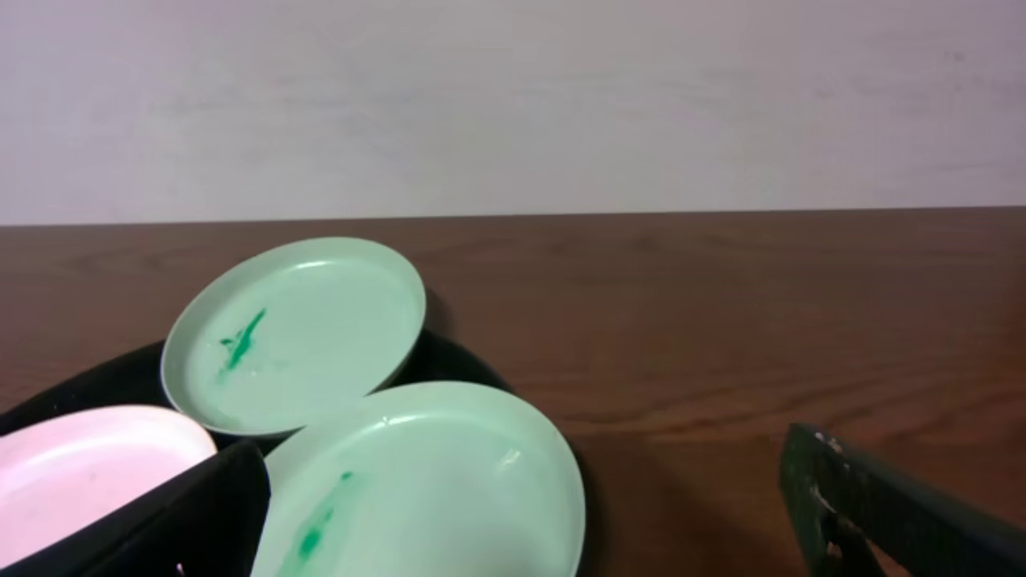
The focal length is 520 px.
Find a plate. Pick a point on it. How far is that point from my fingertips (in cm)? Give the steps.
Where the fingertips would meet: pixel (507, 477), depth ~ 9.5 cm
Plate: pixel (294, 335), depth ~ 38.3 cm
Forward = object depth - fingertip depth = 38.3 - 9.5 = 28.8 cm
Right of the fingertips ~ -15.8 cm
Down from the fingertips ~ 0.2 cm
Total distance = sqrt(forward**2 + right**2 + down**2) = sqrt(28.8**2 + (-15.8)**2 + 0.2**2) = 32.8 cm
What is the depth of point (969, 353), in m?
0.363
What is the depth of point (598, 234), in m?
0.558
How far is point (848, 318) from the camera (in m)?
0.405
